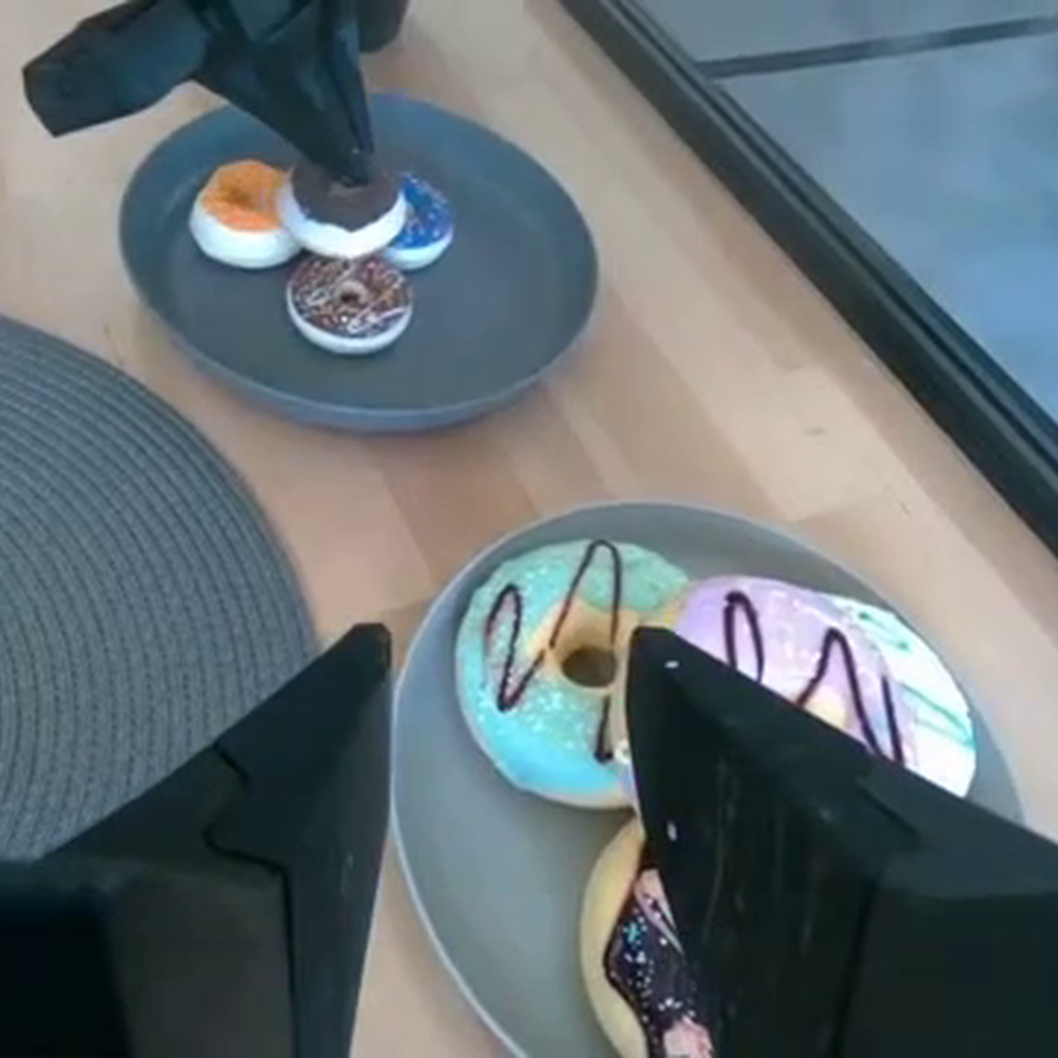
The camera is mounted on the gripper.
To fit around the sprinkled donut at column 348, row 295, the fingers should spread 4.6cm.
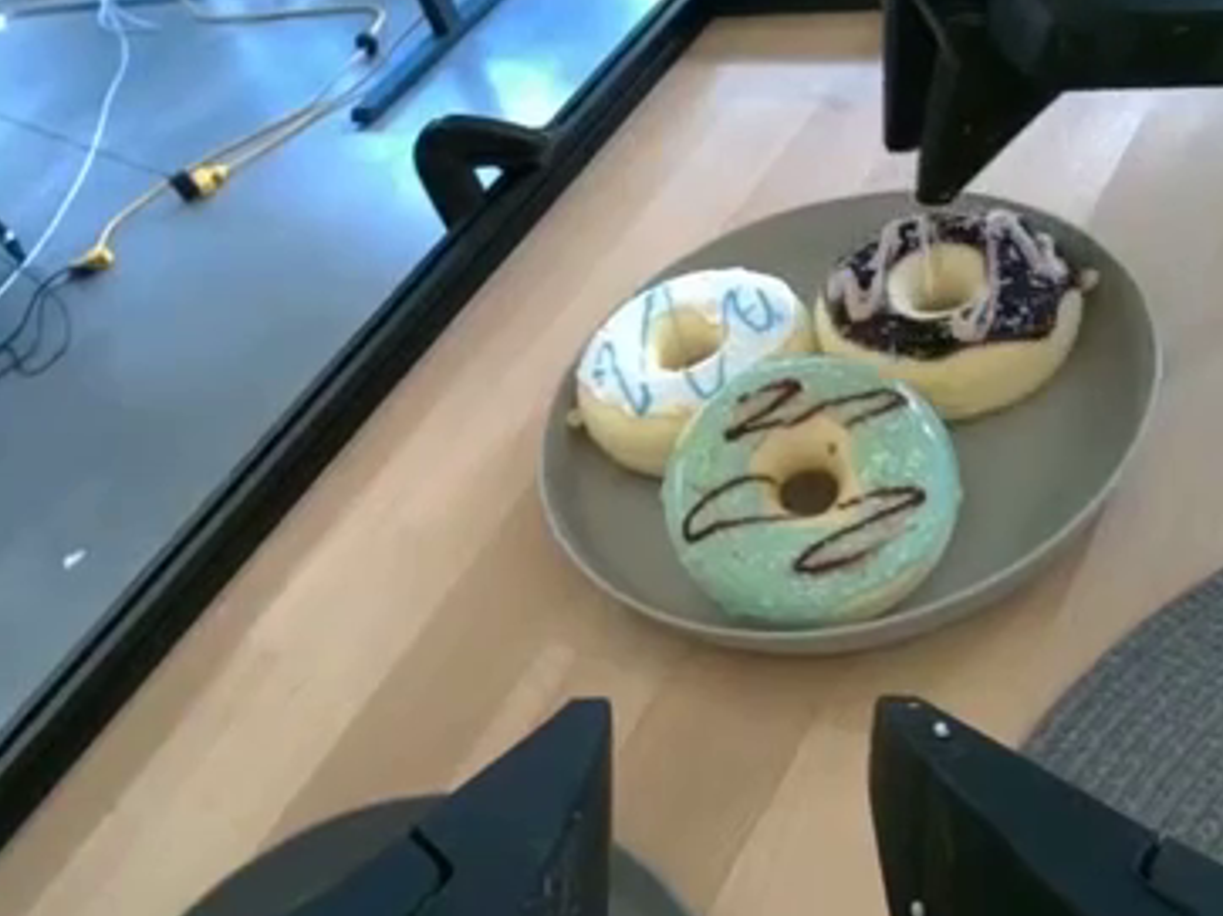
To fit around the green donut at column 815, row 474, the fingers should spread 8.1cm.
